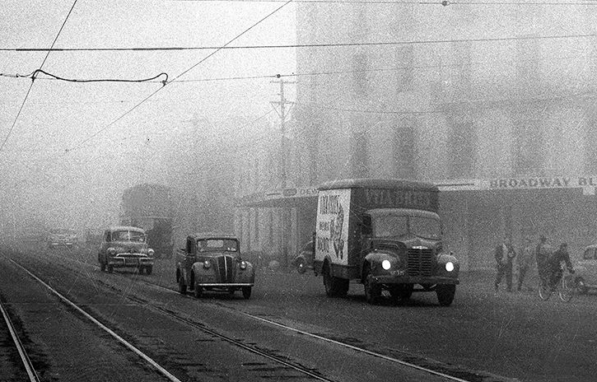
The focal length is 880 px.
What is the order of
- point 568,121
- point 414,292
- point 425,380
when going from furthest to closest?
1. point 568,121
2. point 414,292
3. point 425,380

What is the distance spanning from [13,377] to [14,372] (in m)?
0.43

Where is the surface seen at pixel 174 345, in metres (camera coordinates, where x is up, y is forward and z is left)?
(-2.58, 14.80, 2.06)

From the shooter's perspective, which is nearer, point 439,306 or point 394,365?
point 394,365

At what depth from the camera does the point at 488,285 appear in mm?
34371

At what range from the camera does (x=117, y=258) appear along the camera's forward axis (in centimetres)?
4060

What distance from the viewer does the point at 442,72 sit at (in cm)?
5082

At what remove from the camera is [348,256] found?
24892mm

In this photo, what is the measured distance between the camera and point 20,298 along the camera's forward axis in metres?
25.0

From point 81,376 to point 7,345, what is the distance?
3.82 m

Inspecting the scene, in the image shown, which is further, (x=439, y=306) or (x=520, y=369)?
(x=439, y=306)

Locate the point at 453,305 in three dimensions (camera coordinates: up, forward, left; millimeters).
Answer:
(-3134, 23935, -4225)

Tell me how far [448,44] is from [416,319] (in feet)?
105

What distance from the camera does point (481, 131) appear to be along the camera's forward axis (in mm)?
48755

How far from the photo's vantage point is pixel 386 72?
54.5 metres

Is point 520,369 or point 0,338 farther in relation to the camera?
point 0,338

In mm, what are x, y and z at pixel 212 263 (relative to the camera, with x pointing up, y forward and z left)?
(-2143, 26373, 2541)

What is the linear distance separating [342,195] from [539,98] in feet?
76.4

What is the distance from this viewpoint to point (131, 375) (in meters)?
11.6

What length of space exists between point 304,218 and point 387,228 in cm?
3300

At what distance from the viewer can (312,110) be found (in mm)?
60813

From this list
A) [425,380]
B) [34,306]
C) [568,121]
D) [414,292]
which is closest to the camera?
[425,380]

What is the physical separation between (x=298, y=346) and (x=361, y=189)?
11.0 metres
